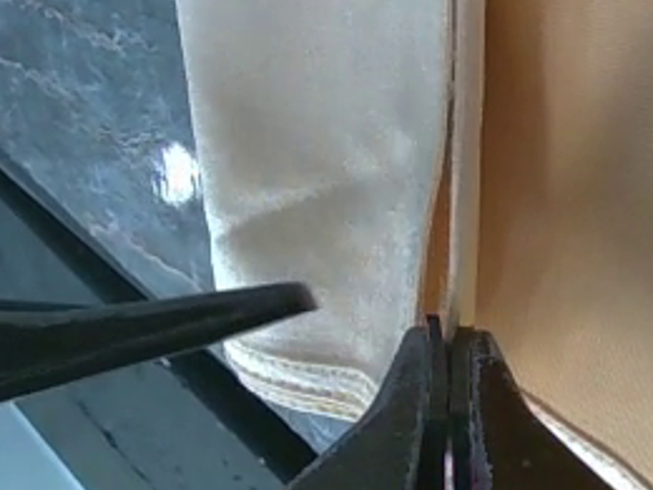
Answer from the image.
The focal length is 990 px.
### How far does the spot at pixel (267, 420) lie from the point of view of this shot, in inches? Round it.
11 inches.

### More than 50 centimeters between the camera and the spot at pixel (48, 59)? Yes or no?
No.

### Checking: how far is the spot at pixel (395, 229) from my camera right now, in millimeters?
172 millimeters.

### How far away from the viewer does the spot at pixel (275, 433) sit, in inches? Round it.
11 inches.

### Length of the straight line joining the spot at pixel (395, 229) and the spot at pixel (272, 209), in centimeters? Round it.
3 centimeters.

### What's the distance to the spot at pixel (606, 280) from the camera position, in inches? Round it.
6 inches.

